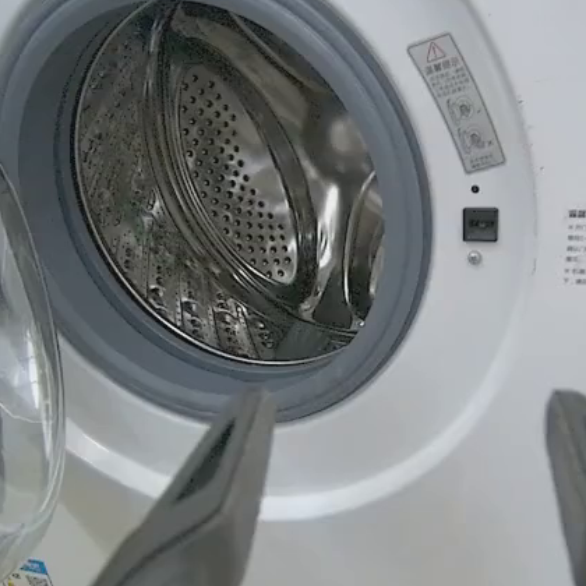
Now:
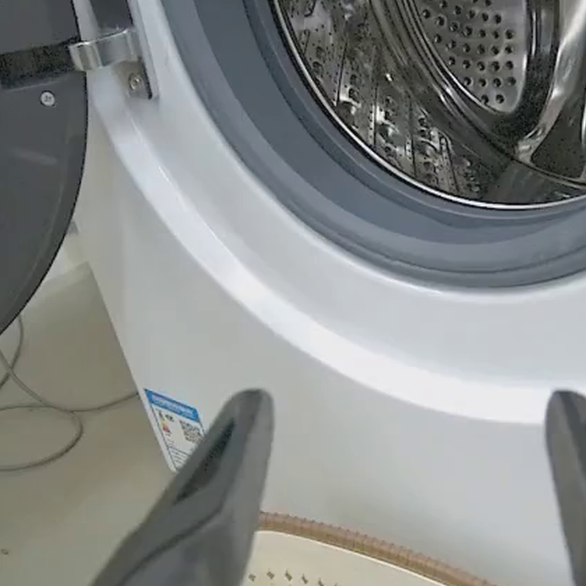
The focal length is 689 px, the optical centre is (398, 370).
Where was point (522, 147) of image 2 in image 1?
[303, 307]
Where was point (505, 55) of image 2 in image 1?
[280, 241]
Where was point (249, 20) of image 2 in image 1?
[73, 248]
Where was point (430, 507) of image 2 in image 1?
out of view
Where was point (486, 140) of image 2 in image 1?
[274, 305]
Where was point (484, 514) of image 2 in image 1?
out of view
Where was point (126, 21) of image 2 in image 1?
out of view
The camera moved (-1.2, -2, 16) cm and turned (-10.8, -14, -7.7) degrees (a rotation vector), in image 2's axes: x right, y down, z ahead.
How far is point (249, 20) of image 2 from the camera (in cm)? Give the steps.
Match in image 1: (73, 248)
Lens distortion: small
Without the rotation = (73, 248) rotated by (10.8, 14, 7.7) degrees = (276, 92)
Parallax in y = 92 - 20 = 72 px
Pixels from centre = 92 - 370 = -278 px
Depth = (focal length * move down - pixels from centre * move ahead) / parallax = (689 * (-2) - (-278) * 16) / 72 = (-1378 - (-4448)) / 72 = 3070 / 72 = 42.6 cm
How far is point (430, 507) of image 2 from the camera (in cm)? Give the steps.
Match in image 1: out of view, so can't triangulate
Depth by eye ~ 49.6 cm
